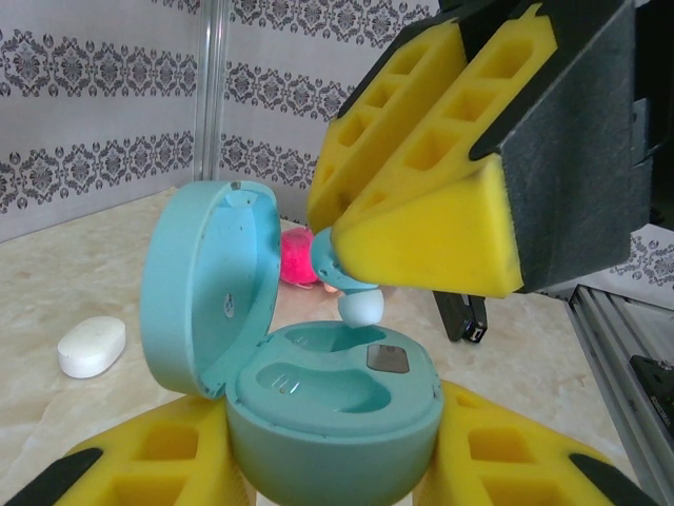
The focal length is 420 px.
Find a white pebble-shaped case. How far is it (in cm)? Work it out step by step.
Pixel: (91, 346)
Edge pixels: (77, 326), (108, 367)
Apparent span = √((108 − 77)² + (367 − 326)²) = 51 px
Actual span ≈ 4.4 cm
Distance = focal length × actual span ÷ apparent span = 420 × 4.4 ÷ 51 = 36.2 cm
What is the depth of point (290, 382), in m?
0.08
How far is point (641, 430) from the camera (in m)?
0.41
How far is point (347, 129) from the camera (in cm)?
11.6
